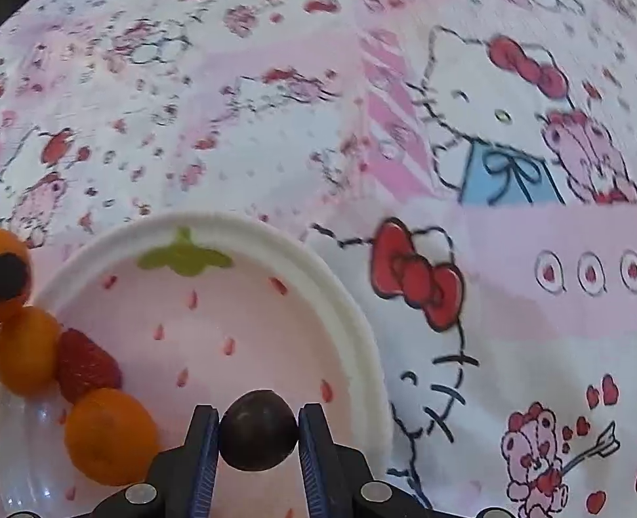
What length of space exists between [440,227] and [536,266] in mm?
44

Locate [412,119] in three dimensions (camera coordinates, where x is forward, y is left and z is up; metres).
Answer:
(0.197, -0.050, 0.072)

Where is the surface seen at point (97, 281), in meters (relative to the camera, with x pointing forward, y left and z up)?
(0.191, 0.116, -0.009)

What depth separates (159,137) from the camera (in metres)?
0.23

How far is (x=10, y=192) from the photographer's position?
0.799 ft

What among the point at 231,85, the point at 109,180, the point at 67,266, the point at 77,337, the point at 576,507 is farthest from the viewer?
the point at 231,85

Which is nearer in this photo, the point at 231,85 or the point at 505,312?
the point at 505,312

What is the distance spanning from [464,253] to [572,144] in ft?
0.30

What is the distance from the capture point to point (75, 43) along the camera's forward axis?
31.9cm

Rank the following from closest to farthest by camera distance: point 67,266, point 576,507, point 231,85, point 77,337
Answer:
point 576,507
point 77,337
point 67,266
point 231,85

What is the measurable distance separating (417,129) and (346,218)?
6.4 cm

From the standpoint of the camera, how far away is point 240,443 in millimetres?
101

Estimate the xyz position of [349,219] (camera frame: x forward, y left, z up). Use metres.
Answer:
(0.175, -0.013, 0.017)

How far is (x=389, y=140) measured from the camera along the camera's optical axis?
0.19 m

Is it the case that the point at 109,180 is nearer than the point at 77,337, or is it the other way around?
the point at 77,337

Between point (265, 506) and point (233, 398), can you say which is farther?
point (233, 398)

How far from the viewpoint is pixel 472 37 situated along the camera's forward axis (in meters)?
0.22

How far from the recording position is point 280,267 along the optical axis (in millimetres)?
172

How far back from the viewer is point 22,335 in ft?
0.48

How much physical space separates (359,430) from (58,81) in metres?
0.38

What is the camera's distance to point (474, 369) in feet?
0.47

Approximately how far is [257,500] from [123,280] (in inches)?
5.05

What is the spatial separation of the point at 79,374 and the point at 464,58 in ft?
0.89
